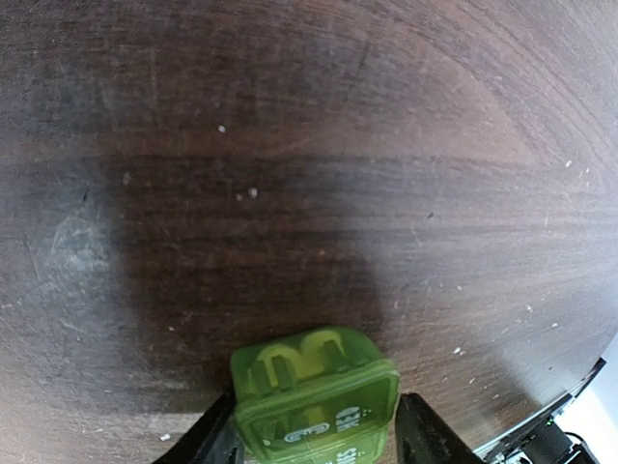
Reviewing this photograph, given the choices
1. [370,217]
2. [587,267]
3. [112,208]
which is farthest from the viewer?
[587,267]

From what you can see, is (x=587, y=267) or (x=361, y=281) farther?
(x=587, y=267)

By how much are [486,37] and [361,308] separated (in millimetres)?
82

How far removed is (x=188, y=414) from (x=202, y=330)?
0.04m

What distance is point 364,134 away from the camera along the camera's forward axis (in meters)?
0.07

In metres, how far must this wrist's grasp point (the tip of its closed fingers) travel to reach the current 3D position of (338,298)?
0.04

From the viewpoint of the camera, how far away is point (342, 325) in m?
0.09

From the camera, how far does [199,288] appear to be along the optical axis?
0.07 meters

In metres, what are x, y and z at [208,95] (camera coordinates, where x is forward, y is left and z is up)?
(0.053, 0.020, 0.027)

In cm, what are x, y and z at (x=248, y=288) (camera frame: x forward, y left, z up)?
(7.6, 1.6, -1.1)

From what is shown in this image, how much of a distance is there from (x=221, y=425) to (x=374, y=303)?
0.06 m

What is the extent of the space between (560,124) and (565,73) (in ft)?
0.06

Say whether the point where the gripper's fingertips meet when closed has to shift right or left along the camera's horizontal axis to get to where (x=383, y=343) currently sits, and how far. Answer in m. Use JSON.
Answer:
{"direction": "right", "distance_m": 0.021}

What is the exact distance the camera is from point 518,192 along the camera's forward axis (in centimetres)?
9.4

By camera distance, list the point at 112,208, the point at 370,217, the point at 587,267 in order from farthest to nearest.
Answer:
1. the point at 587,267
2. the point at 370,217
3. the point at 112,208

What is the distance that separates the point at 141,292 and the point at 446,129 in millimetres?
82

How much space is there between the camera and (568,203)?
111mm

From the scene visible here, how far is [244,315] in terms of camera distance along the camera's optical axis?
0.260 ft

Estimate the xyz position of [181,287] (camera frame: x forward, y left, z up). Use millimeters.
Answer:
(69, 31, -10)

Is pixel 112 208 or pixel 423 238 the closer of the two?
pixel 112 208

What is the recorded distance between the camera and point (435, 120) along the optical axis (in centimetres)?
7.1

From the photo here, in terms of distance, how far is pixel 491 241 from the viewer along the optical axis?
0.10 m

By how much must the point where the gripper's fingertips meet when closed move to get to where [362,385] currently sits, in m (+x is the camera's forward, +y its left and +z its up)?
(-0.016, -0.010, 0.016)

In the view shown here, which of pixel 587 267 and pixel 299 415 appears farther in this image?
pixel 587 267

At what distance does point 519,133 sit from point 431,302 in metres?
0.06

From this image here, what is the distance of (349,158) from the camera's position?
0.225 ft

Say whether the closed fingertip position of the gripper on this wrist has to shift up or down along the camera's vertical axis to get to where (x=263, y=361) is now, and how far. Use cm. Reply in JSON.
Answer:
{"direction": "up", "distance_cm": 2.2}
